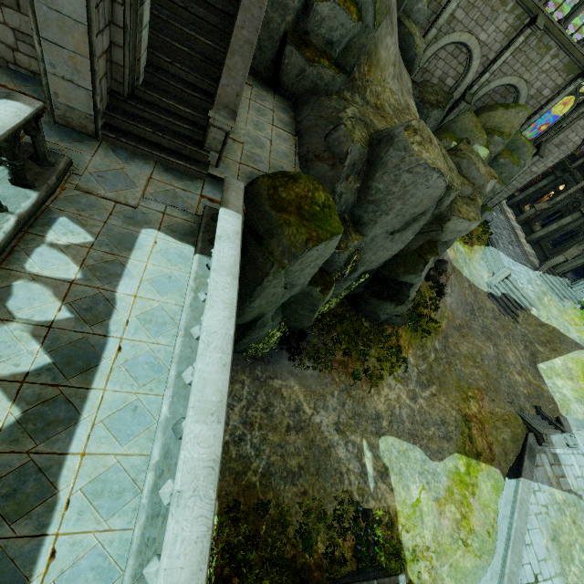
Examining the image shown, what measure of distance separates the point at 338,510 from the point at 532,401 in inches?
641

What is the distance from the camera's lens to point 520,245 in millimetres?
28406

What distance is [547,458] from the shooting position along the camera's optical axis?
15.5 meters

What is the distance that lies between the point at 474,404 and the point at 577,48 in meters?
22.3

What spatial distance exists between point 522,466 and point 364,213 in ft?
49.7

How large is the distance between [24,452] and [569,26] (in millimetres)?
34052

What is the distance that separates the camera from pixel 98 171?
5.73 metres

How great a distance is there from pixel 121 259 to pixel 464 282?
916 inches

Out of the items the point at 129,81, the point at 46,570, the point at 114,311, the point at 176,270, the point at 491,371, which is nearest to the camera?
the point at 46,570

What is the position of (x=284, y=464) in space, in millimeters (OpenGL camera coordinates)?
(-277, -6135, -10414)

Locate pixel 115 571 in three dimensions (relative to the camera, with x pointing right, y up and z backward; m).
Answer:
(-1.89, -2.99, -3.12)

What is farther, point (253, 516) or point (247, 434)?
point (247, 434)

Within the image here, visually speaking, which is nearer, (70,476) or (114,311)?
(70,476)

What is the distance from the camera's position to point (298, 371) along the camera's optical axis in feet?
41.8

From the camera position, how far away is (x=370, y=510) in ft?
35.7

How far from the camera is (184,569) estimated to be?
2277 millimetres

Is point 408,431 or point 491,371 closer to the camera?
point 408,431

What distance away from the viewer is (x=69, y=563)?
3.00 m

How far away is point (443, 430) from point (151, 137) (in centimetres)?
1710

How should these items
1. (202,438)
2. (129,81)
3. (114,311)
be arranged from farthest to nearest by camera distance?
(129,81) > (114,311) > (202,438)

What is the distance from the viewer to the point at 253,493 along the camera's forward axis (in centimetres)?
942

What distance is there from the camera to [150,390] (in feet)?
13.3

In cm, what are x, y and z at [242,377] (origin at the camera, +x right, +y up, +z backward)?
(-195, -334, -1142)
